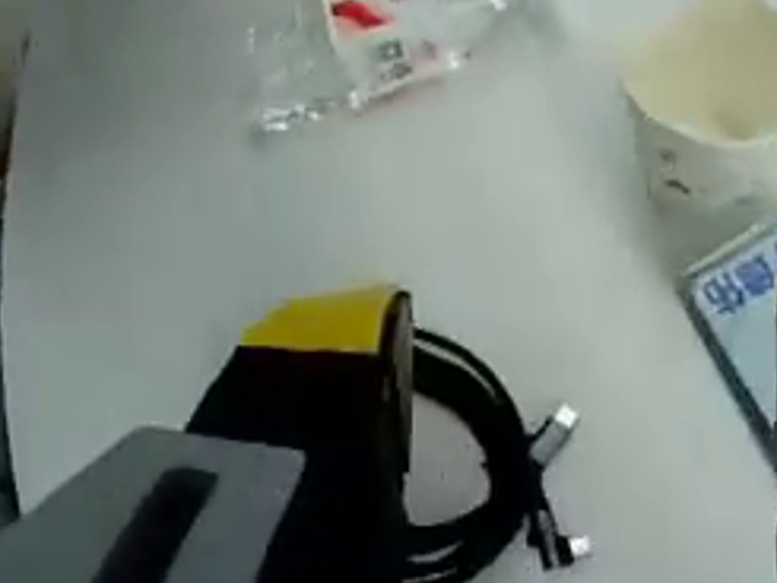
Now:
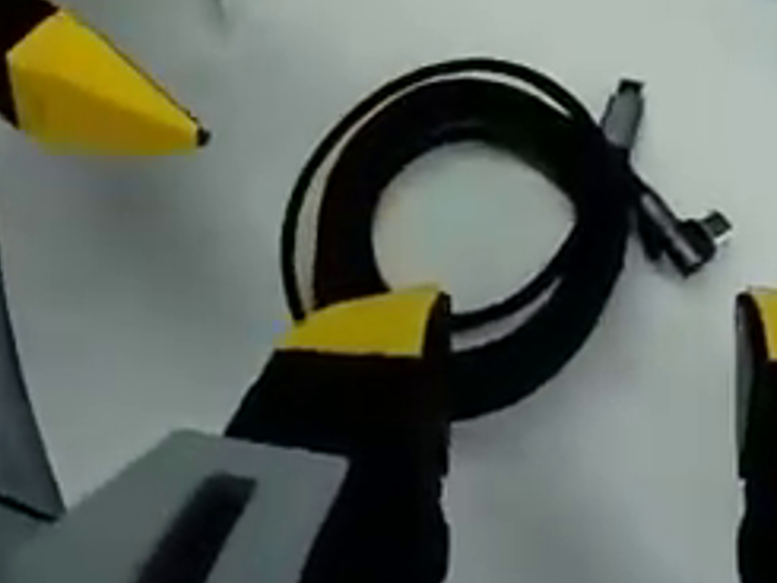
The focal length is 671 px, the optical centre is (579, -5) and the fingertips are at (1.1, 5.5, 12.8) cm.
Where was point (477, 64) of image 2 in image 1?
[444, 343]
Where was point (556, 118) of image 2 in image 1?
[494, 407]
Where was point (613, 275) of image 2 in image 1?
[502, 545]
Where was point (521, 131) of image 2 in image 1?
[470, 412]
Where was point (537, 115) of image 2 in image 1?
[481, 400]
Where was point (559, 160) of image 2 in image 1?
[491, 448]
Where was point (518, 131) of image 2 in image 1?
[468, 411]
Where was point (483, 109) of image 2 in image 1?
[440, 377]
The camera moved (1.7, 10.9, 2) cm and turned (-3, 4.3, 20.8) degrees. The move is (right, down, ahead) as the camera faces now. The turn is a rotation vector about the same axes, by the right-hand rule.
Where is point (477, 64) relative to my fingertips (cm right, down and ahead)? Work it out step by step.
In image 1: (444, 343)
Lens distortion: too large to triangulate
Depth by eye ≈ 21.1 cm
Right of the camera = (x - centre x) · depth / focal length = (477 - 579) · 21.1 / 671 = -3.2 cm
Down from the camera = (y - centre y) · depth / focal length = (64 - (-5)) · 21.1 / 671 = 2.2 cm
From the fingertips = (right, down, depth) - fingertips = (-3.2, 2.2, 21.1) - (1.1, 5.5, 12.8) = (-4.3, -3.3, 8.3) cm
Is that point where the fingertips would close? no
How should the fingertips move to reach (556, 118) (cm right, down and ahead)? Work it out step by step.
In image 1: (494, 407)
Lens distortion: too large to triangulate
Depth by eye ≈ 19.0 cm
Right of the camera = (x - centre x) · depth / focal length = (556 - 579) · 19.0 / 671 = -0.7 cm
Down from the camera = (y - centre y) · depth / focal length = (118 - (-5)) · 19.0 / 671 = 3.5 cm
From the fingertips = (right, down, depth) - fingertips = (-0.7, 3.5, 19.0) - (1.1, 5.5, 12.8) = (-1.8, -2.0, 6.2) cm
Is that point where the fingertips would close? no
